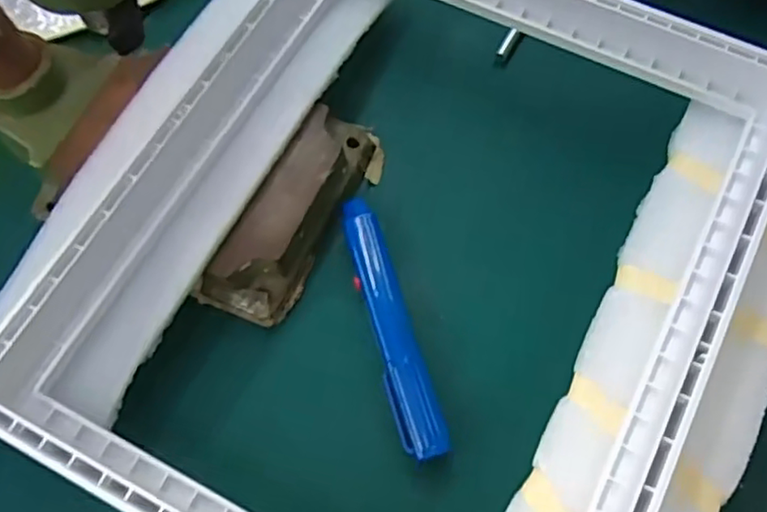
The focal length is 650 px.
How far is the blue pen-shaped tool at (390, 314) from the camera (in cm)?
33.0
